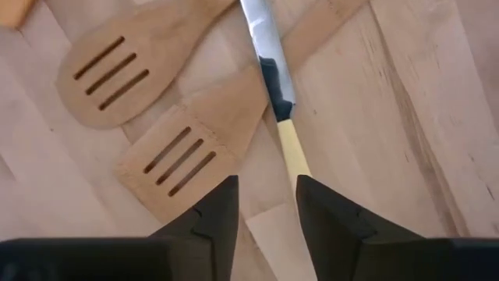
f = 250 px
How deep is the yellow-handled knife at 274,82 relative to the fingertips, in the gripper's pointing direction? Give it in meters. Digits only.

0.065

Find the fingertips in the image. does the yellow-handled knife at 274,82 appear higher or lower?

higher

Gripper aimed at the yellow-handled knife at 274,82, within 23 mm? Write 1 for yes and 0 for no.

0

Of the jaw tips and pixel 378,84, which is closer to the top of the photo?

pixel 378,84

